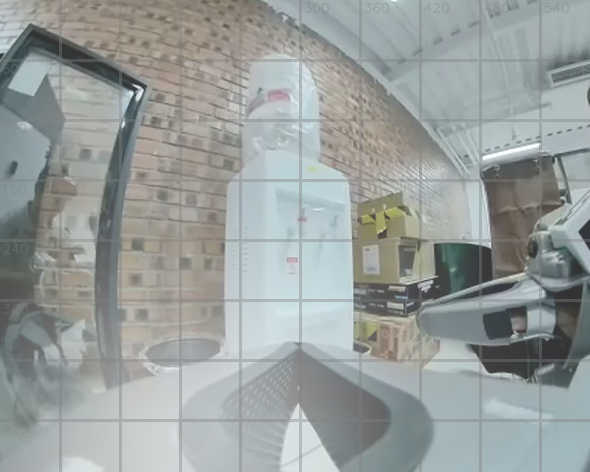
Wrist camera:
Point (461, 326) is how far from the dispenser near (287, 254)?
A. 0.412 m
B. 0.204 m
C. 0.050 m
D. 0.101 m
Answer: A
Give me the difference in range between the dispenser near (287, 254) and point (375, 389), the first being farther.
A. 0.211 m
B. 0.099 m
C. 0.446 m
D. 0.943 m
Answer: C
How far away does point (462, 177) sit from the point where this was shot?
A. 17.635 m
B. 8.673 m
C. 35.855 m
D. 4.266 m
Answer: D
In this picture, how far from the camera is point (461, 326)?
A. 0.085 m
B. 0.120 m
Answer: B
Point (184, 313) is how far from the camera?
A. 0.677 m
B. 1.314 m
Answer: A
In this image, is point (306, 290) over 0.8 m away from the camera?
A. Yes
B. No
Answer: B
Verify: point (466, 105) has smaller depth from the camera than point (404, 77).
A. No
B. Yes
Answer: A
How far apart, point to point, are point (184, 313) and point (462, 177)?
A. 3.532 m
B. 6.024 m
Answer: B
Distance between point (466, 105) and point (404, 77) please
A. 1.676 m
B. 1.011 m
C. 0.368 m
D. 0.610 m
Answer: A
